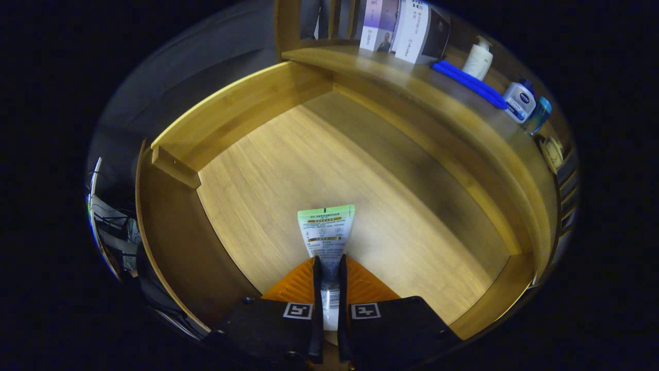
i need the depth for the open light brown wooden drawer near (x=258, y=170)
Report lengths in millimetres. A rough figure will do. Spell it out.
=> Two hundred four millimetres.
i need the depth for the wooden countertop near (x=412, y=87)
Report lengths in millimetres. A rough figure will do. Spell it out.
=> One hundred nine millimetres.
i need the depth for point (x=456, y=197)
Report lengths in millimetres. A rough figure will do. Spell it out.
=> Two hundred millimetres.
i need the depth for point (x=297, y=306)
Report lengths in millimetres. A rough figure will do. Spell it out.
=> Sixty-two millimetres.
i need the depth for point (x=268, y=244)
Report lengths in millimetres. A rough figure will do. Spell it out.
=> One hundred sixty-nine millimetres.
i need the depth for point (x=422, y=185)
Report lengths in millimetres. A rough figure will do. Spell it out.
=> Two hundred four millimetres.
